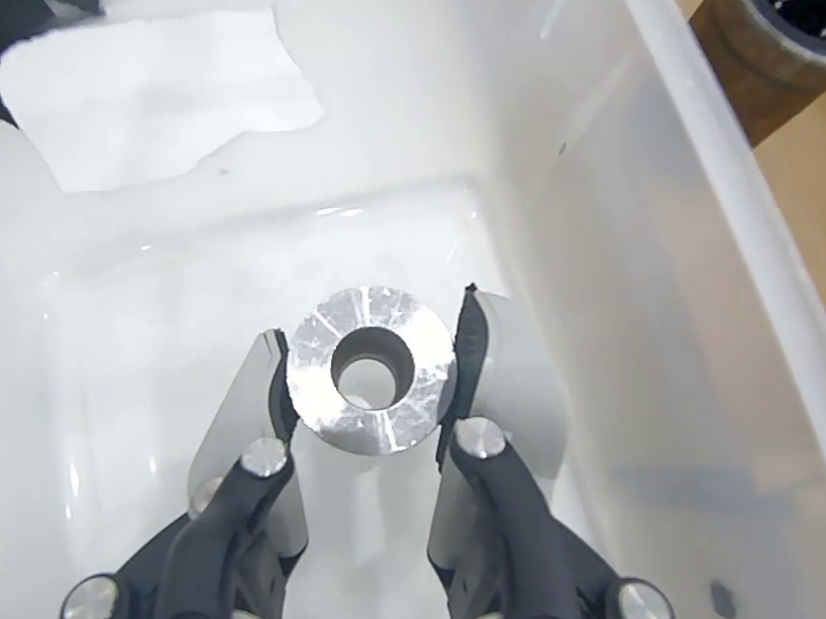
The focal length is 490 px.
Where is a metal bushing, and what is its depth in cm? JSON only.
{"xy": [380, 324], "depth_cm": 11.3}
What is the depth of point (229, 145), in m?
0.144
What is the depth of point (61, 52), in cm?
10.1
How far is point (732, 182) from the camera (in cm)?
9.0
